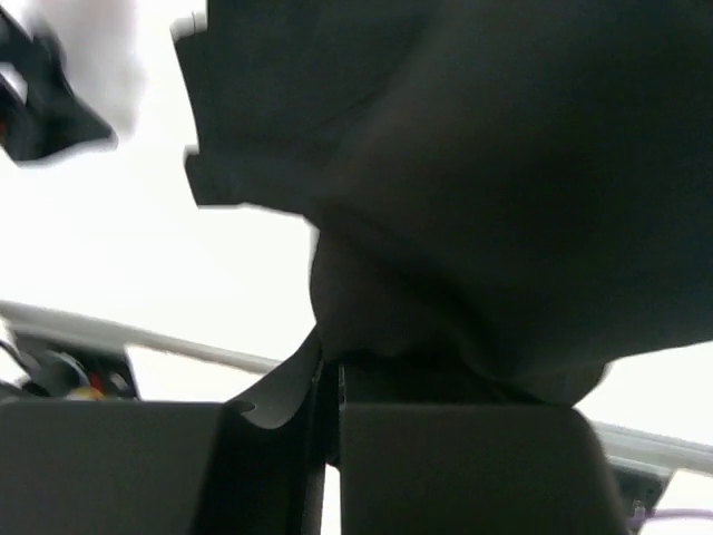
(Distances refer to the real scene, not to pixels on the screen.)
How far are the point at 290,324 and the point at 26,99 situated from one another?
28.5 centimetres

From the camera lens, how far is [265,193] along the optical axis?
1.182 feet

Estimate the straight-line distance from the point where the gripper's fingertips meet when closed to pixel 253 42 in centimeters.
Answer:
25.1

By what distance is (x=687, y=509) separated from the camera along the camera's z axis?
1.409 feet

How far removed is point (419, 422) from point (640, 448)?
0.495 metres

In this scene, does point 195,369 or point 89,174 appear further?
point 195,369

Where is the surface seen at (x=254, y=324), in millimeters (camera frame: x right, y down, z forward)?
(-111, 55, 474)

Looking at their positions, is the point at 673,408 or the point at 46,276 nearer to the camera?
the point at 673,408

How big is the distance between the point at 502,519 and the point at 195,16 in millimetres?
397

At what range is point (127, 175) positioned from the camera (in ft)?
1.399

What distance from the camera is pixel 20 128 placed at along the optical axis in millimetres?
308

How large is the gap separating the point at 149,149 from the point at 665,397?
0.519m

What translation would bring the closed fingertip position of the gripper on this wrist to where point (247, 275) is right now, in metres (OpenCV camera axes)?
(-0.104, -0.015, 0.294)

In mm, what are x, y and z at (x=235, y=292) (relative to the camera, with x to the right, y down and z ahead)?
(-128, 19, 460)

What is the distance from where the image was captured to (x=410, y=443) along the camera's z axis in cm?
3.2

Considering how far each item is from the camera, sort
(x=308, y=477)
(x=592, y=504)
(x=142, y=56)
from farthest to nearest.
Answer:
(x=142, y=56) > (x=308, y=477) > (x=592, y=504)

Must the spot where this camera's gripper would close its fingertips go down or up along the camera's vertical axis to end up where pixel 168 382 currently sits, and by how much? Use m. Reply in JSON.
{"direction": "down", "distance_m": 0.123}

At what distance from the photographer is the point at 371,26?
0.282 meters

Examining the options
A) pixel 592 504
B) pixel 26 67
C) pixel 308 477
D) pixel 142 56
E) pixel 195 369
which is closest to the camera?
pixel 592 504

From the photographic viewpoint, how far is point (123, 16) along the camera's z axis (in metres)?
0.352

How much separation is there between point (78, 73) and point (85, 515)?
47.0 centimetres

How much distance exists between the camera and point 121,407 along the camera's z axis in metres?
0.034

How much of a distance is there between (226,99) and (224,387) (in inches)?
13.51

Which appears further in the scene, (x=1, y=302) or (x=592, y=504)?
(x=1, y=302)

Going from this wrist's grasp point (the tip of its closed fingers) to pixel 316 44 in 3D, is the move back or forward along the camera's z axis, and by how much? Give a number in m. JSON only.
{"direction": "forward", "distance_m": 0.147}

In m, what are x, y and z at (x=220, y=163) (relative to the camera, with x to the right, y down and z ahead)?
(-0.113, -0.091, 0.358)

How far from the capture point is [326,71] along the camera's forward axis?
0.301 m
